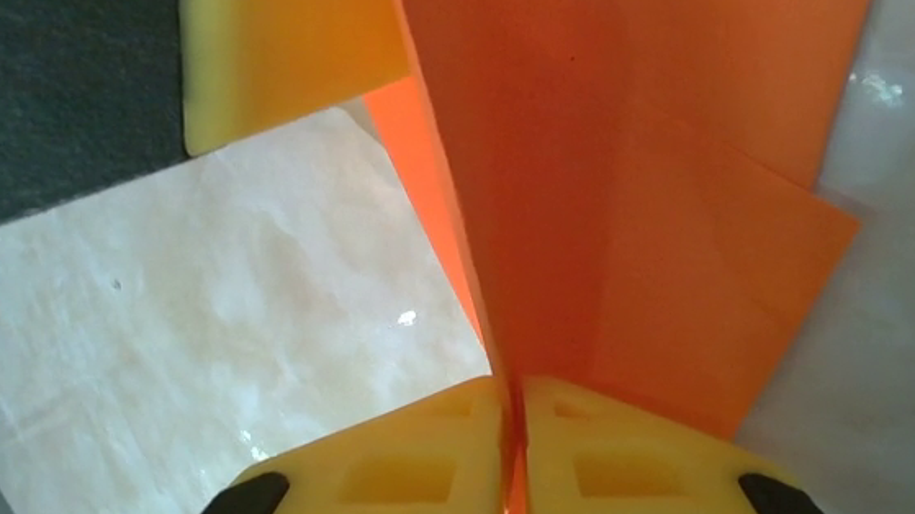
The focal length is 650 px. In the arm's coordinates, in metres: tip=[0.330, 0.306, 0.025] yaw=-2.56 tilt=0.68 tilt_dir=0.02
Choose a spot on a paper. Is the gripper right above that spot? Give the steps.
Paper: at (644, 9)
Where the gripper would land: (549, 383)
Gap right in the picture ≈ 0.013 m
Gap up in the picture ≈ 0.056 m
Picture right, in the arm's axes = (cos(yaw), sin(yaw)) = (cos(-2.56), sin(-2.56)) = (-0.836, -0.549)
Picture up, in the arm's axes = (-sin(yaw), cos(yaw)) = (0.549, -0.836)
Move = gap right · picture right + gap up · picture up = 0.013 · (-0.836, -0.549) + 0.056 · (0.549, -0.836) = (0.020, -0.054) m
Target = tip + move = (0.330, 0.306) + (0.020, -0.054) = (0.350, 0.252) m
Length of the move = √(0.020² + (-0.054)²) = 0.058 m
Lined up (within 0.02 m)? 0.058 ≥ 0.02, so no
